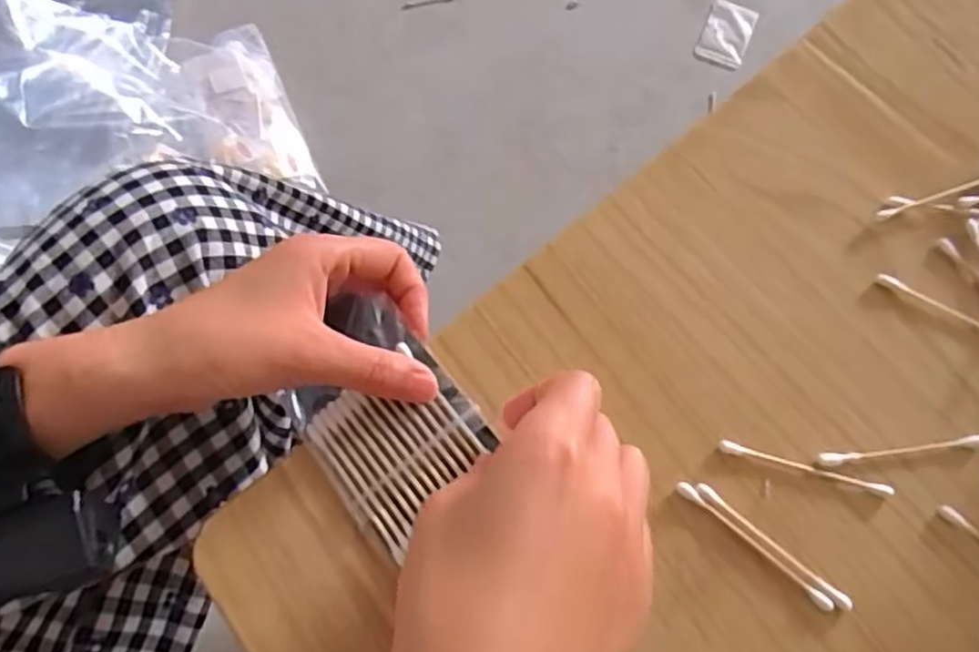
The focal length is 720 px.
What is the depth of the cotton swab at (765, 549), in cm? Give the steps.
Endpoints: (685, 484), (846, 612)
Actual size ≈ 8.3 cm
Size in pixels = sqrt((846 - 685)^2 + (612 - 484)^2) = 206 px
Distance from the camera = focal length * actual size / size in pixels = 720 * 8.3 / 206 = 29.0 cm
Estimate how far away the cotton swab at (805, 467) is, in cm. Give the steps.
Endpoints: (717, 446), (893, 495)
Actual size ≈ 7.6 cm
Size in pixels = sqrt((893 - 717)^2 + (495 - 446)^2) = 183 px
Distance from the camera = focal length * actual size / size in pixels = 720 * 7.6 / 183 = 29.9 cm
